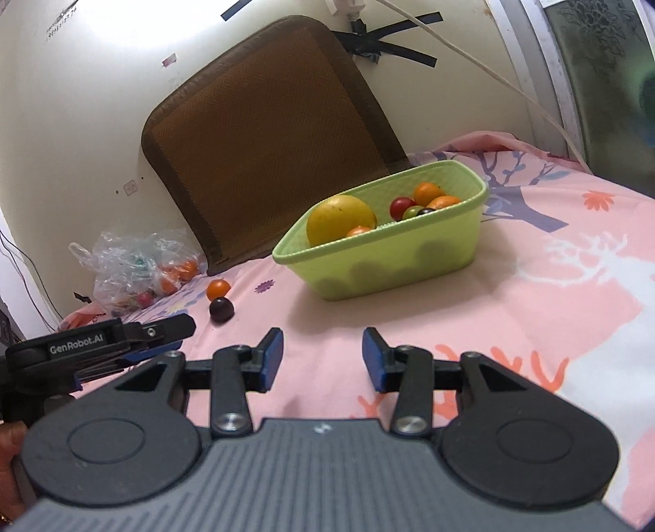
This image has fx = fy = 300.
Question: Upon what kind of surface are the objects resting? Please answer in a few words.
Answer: A patterned pink cloth

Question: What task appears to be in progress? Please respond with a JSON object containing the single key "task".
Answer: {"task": "placing fruit into a container"}

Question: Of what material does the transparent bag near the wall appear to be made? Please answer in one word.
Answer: Plastic

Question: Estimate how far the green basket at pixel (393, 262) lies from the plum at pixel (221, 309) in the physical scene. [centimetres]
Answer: ~17.9 centimeters

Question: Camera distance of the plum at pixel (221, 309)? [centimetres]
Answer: ~29.4 centimeters

